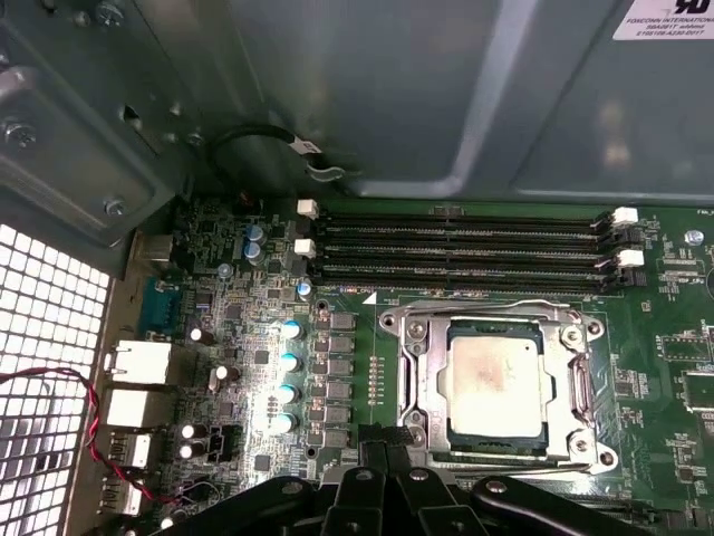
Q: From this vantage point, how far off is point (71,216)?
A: It's 5.9 in away.
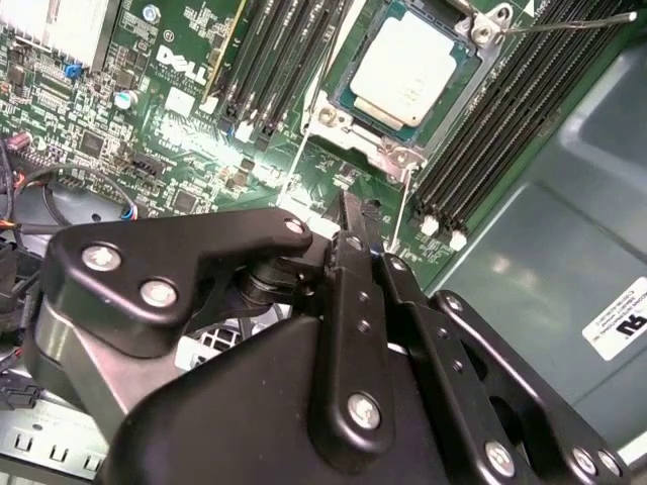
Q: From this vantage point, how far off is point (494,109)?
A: It's 8.4 in away.
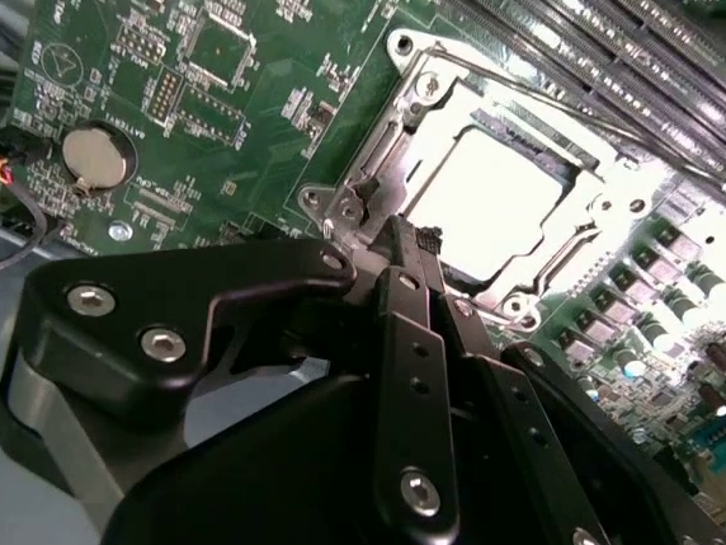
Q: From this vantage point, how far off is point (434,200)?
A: It's 6.3 in away.
